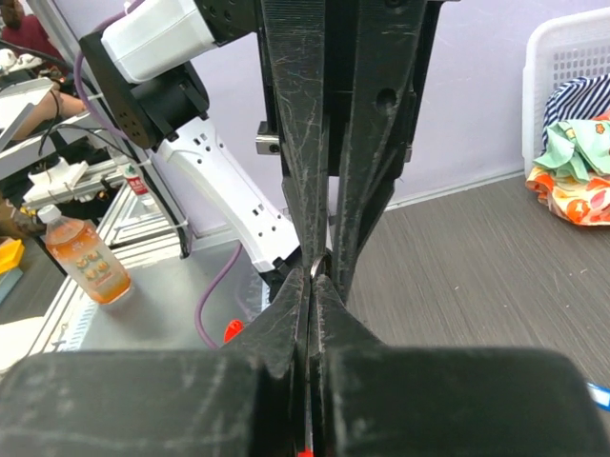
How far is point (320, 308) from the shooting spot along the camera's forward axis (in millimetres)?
108

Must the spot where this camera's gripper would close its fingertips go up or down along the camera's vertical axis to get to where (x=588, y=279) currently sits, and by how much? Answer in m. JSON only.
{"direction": "down", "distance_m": 0.047}

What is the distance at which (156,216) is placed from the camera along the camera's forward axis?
3.281ft

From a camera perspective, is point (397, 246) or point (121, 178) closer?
point (397, 246)

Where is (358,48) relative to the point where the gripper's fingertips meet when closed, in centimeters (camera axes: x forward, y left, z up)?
(-0.8, -1.7, 8.2)

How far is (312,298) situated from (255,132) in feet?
2.17

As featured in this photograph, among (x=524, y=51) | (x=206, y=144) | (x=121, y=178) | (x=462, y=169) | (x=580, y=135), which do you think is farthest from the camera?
(x=121, y=178)

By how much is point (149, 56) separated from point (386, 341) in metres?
0.43

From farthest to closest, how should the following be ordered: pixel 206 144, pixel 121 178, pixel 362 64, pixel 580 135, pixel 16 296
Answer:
pixel 16 296 → pixel 121 178 → pixel 580 135 → pixel 206 144 → pixel 362 64

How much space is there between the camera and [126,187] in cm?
118.6

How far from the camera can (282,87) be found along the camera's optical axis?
0.15 meters

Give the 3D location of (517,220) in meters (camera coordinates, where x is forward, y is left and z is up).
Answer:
(0.646, -0.340, 0.013)

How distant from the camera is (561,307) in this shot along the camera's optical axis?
50.8 cm

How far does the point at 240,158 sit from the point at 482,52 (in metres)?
0.46

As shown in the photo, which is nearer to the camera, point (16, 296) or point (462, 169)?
point (462, 169)

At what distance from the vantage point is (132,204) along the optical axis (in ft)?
3.60

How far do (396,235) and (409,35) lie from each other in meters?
0.58

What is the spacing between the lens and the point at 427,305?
573 mm

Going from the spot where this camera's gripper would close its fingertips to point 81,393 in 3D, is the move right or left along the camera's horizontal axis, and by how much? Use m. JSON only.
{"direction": "left", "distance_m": 0.020}

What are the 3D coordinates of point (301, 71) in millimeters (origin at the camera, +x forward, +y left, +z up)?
(146, 1, 55)

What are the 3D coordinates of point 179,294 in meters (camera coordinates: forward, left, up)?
(0.751, 0.226, -0.120)

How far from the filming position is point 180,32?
12.93 inches

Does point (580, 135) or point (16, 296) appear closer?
point (580, 135)

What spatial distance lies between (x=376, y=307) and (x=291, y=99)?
489mm

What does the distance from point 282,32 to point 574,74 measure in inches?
27.26

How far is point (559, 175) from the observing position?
2.001ft

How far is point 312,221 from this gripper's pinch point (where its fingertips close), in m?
0.02
